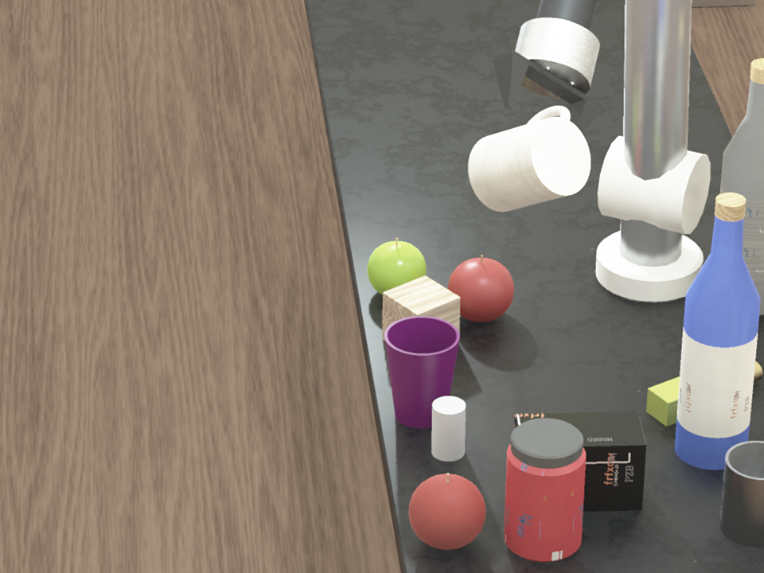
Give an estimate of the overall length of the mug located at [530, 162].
about 0.12 m

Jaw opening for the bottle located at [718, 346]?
about 0.07 m

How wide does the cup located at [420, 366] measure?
about 0.07 m

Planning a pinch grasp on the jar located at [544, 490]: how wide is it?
about 0.08 m

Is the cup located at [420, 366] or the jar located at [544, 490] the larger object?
the jar

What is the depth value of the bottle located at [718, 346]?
about 2.76 m

